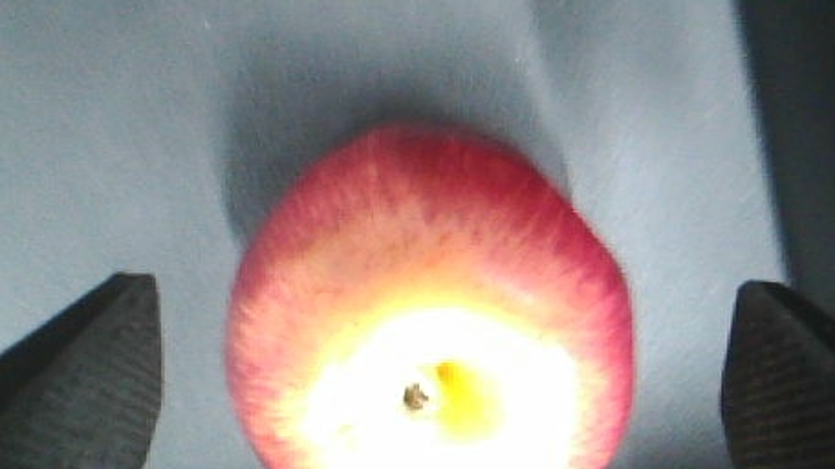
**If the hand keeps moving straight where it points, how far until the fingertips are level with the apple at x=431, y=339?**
0.017 metres

